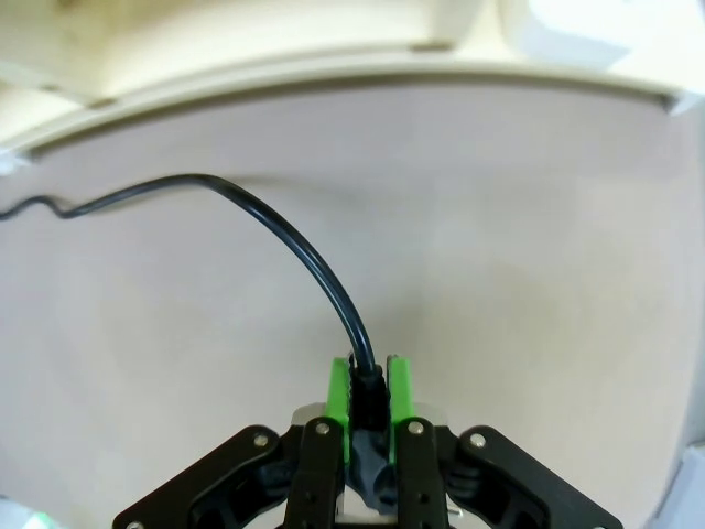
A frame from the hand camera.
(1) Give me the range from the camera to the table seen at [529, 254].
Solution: It's 244 millimetres away.
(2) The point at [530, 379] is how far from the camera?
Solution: The camera is 253 millimetres from the point at [530, 379].
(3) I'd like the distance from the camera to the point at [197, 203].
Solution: Somewhere near 256 millimetres.
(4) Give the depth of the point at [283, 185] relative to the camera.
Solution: The depth is 250 millimetres.
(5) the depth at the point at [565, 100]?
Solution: Close to 229 millimetres.
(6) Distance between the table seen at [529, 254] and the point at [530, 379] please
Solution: My estimate is 88 millimetres.
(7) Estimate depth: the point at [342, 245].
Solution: I'd say 252 millimetres.
